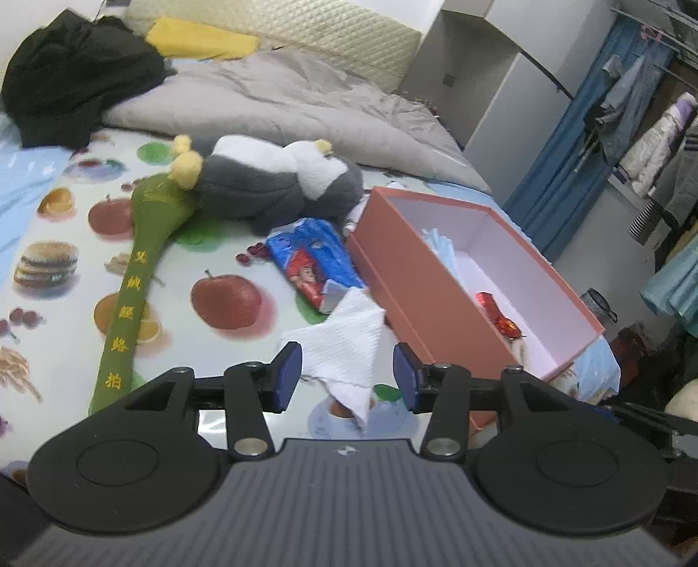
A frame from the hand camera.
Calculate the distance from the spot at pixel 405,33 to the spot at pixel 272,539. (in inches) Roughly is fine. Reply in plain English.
In the real scene, the spot at pixel 405,33 and the spot at pixel 272,539 are separated by 92 in, point to point.
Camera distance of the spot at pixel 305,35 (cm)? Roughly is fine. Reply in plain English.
Seen from the camera, the spot at pixel 305,35 lies at a depth of 156 cm.
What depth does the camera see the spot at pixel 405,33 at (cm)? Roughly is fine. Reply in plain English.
Relative to the camera, the spot at pixel 405,33 sits at a depth of 168 cm.
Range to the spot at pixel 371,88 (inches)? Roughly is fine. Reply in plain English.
The distance between the lens and the spot at pixel 371,88 is 55 in.
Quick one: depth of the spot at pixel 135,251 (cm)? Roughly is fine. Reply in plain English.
The camera sees the spot at pixel 135,251 at a depth of 32 cm.
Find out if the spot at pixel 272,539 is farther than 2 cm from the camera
yes
